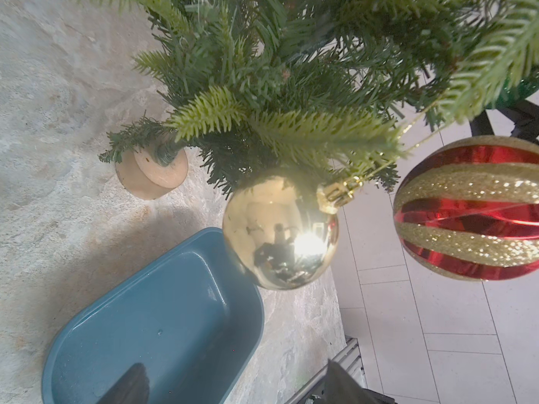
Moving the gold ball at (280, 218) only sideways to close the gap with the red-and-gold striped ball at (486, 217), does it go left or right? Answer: Right.
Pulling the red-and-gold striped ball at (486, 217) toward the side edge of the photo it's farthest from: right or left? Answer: Left.
